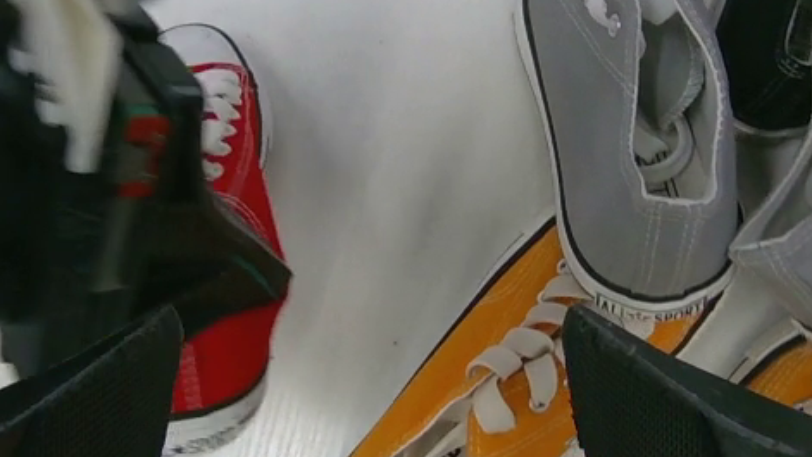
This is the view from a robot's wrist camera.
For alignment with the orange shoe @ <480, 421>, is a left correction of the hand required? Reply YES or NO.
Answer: NO
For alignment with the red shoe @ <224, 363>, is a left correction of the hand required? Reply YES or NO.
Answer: YES
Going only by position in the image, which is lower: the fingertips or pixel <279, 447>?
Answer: pixel <279, 447>
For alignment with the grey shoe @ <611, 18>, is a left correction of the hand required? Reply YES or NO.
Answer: NO
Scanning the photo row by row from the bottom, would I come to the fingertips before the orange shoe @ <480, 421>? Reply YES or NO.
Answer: NO
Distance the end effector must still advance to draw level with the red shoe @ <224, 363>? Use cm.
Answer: 3.7 centimeters
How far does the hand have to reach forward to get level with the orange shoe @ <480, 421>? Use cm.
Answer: 3.0 centimeters
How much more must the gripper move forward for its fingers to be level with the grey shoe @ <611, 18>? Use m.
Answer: 0.159 meters
